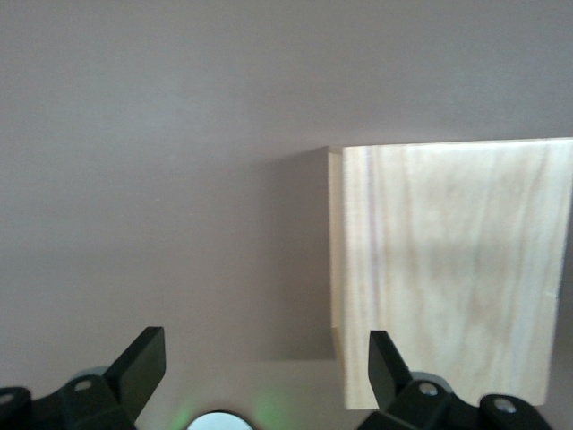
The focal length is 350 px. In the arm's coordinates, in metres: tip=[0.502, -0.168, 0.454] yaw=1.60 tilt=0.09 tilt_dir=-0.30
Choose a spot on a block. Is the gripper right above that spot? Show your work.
Block: pixel (448, 232)
Spot straight below the gripper: (290, 209)
Offset right in the picture ≈ 0.190 m
Offset up in the picture ≈ 0.001 m
Picture right, in the arm's axes = (cos(yaw), sin(yaw)) = (cos(1.60), sin(1.60)) = (-0.029, 1.000)
Picture up, in the arm's axes = (-sin(yaw), cos(yaw)) = (-1.000, -0.029)
Move = offset right × picture right + offset up × picture up = 0.190 × (-0.029, 1.000) + 0.001 × (-1.000, -0.029) = (-0.007, 0.190) m
Goal = tip + move = (0.502, -0.168) + (-0.007, 0.190) = (0.495, 0.022) m
Length of the move = √((-0.007)² + 0.190²) = 0.190 m
Lined up (within 0.02 m)? 0.190 ≥ 0.02, so no
